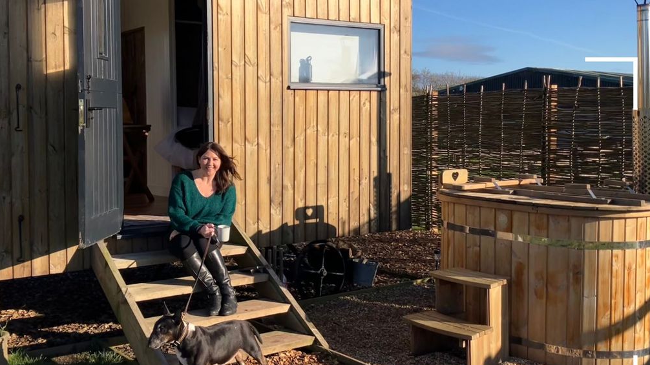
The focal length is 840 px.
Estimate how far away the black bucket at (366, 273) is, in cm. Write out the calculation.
Opposite edges: (365, 259), (365, 288)
Real span ≈ 30.5 cm
Span in pixels = 288 − 259 = 29 px
Distance from the camera = focal length × real span ÷ span in pixels = 840 × 30.5 ÷ 29 = 883.4 cm
